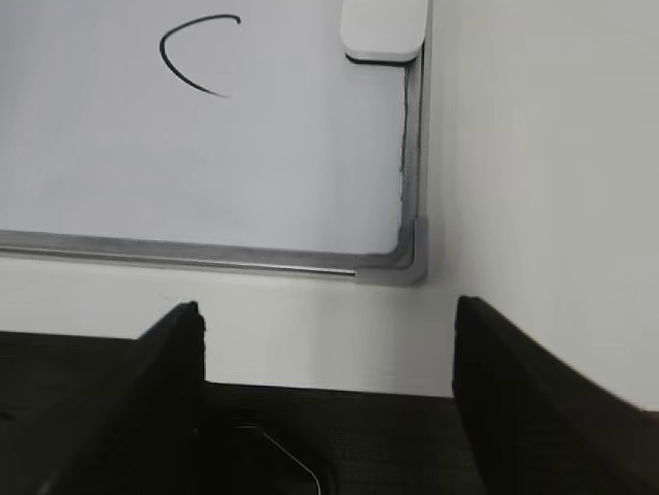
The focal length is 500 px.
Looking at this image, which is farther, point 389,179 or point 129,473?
point 389,179

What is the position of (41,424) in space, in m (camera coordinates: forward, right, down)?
(0.072, -0.041, 0.028)

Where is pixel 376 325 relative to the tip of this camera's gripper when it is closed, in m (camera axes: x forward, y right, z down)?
(0.208, 0.030, 0.037)

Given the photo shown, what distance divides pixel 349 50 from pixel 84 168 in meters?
0.213

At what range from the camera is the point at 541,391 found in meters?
0.081

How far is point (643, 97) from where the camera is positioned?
0.370m

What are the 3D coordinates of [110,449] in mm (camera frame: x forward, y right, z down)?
(70, -30, 30)

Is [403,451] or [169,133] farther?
[403,451]

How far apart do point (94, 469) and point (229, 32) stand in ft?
1.265

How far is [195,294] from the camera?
34.2 centimetres

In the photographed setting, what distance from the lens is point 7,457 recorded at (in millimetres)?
63

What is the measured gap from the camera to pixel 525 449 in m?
0.084

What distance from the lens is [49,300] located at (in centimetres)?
34.5

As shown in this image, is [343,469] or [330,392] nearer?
[330,392]

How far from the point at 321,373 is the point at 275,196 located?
12.3 cm

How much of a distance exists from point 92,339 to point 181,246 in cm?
8.3

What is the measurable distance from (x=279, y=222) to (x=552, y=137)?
204mm

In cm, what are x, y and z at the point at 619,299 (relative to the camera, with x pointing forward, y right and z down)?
(32.7, 18.4, 4.5)

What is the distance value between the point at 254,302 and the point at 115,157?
15.0 cm

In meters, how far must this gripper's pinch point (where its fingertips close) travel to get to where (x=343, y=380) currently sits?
0.211

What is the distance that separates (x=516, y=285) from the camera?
0.332 metres

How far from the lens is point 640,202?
0.345m

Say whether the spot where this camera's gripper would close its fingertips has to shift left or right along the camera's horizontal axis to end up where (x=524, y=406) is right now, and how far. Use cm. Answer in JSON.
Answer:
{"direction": "right", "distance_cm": 3.3}

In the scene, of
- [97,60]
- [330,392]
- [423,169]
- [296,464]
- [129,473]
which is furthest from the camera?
[296,464]

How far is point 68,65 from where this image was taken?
399mm

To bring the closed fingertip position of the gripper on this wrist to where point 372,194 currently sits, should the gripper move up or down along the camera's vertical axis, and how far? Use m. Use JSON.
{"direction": "up", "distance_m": 0.049}

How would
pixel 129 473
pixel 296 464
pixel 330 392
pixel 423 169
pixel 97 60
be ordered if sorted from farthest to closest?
1. pixel 296 464
2. pixel 97 60
3. pixel 423 169
4. pixel 330 392
5. pixel 129 473
